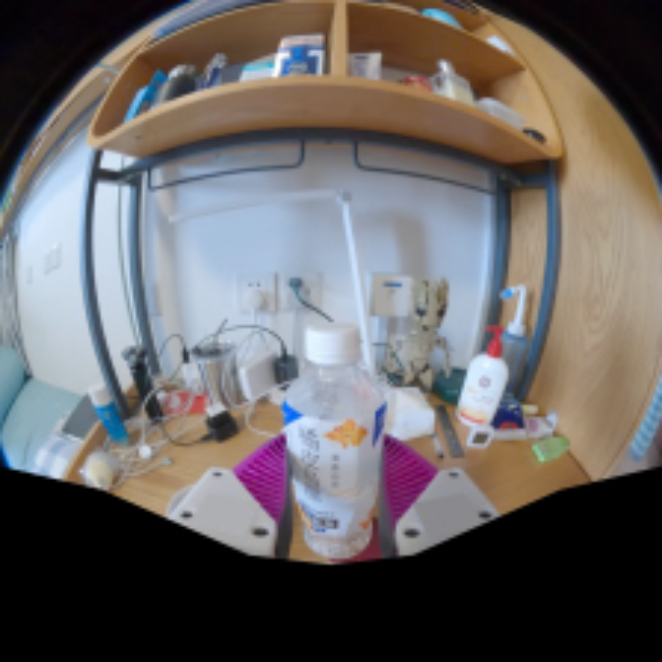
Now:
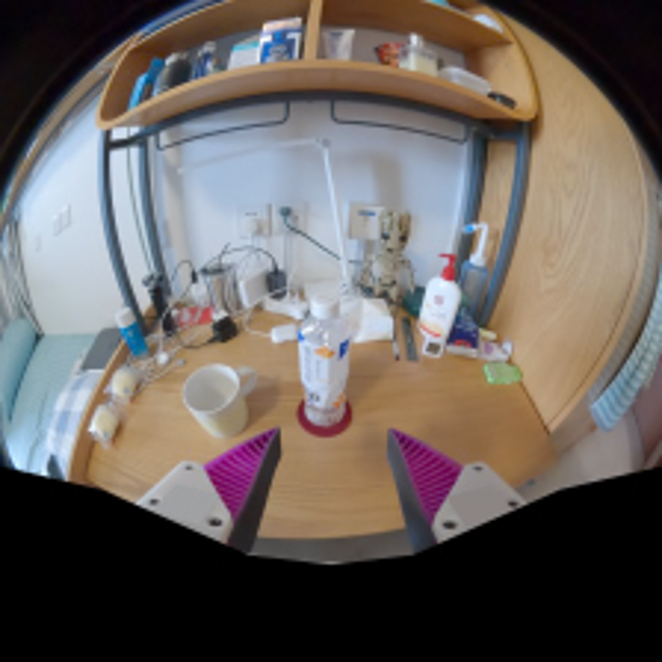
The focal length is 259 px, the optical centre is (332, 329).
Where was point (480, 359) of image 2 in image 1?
[528, 438]
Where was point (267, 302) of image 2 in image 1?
[275, 395]
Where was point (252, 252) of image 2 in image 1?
[256, 332]
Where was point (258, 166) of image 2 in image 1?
[264, 226]
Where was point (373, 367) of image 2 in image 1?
hidden
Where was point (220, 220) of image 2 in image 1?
[217, 289]
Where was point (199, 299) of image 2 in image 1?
[191, 384]
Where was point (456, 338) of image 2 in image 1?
[501, 421]
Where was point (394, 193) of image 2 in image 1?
[419, 260]
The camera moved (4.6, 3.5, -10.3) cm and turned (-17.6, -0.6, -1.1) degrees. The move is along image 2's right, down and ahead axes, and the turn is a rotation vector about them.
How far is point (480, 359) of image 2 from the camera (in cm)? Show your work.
Same point in image 1: (528, 438)
Lens distortion: too large to triangulate
Estimated depth ≈ 48.4 cm
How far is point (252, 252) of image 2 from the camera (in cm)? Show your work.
Same point in image 1: (256, 332)
Lens distortion: small
Corrected for the turn = (256, 332) rotated by (17.6, 0.6, 1.1) degrees = (256, 249)
Disparity in x = 256 - 252 = 4 px, too small to triangulate
Estimated depth ≈ 60.5 cm
